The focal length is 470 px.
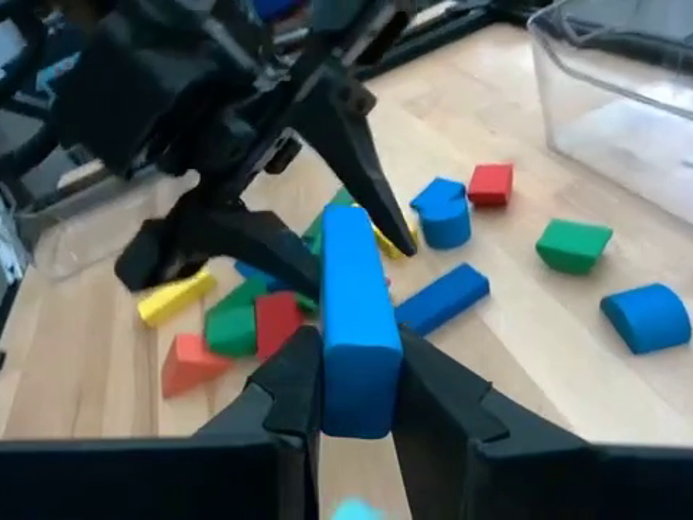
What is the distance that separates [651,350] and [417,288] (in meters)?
0.146

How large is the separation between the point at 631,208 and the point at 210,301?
0.341 metres

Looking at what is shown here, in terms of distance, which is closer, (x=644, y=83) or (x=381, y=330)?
(x=381, y=330)

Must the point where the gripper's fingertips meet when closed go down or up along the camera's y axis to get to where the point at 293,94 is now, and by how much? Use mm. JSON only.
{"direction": "up", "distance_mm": 88}

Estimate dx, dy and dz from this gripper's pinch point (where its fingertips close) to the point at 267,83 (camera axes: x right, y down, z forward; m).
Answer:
(-0.037, -0.092, 0.084)

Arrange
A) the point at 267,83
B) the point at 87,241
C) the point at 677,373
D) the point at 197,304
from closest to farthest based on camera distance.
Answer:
the point at 267,83 → the point at 677,373 → the point at 197,304 → the point at 87,241

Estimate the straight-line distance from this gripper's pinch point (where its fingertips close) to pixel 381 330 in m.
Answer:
0.017

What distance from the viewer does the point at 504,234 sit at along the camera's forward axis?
0.368 meters

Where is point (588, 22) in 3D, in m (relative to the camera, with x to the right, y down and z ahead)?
(0.209, -0.206, 0.418)

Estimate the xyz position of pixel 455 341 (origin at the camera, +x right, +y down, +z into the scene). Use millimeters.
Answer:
(70, 53, 309)

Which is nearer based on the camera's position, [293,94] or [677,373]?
[293,94]

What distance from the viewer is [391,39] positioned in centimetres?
21.8

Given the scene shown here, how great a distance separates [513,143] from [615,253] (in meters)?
0.168

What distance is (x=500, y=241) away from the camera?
36.3 cm

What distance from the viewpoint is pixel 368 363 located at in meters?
0.089

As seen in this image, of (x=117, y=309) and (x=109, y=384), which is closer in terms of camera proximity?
(x=109, y=384)

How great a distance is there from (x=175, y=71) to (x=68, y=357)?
359 millimetres

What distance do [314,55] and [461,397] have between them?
0.521 feet

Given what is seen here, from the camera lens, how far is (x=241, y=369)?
34.4 cm

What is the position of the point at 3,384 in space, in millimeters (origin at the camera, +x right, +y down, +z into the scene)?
(-317, 115, 411)

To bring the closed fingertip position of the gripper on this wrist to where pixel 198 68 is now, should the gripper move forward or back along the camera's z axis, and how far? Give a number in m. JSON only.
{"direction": "forward", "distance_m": 0.053}

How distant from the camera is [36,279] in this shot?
1.770 feet

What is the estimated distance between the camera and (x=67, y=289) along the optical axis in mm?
501

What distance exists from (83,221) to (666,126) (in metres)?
0.663

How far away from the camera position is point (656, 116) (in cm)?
41.9

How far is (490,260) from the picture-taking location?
35.2 cm

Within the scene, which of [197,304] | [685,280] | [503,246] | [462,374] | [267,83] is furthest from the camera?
[197,304]
